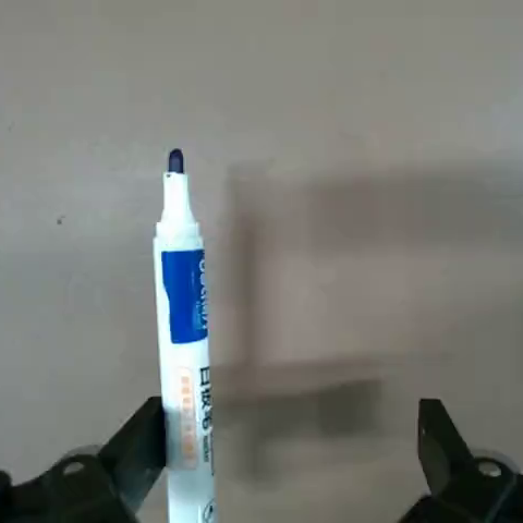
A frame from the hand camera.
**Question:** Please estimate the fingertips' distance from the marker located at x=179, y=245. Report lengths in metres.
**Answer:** Around 0.075 metres.

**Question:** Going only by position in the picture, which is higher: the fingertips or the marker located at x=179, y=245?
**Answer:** The marker located at x=179, y=245.

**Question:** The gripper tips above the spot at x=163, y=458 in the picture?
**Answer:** Yes.

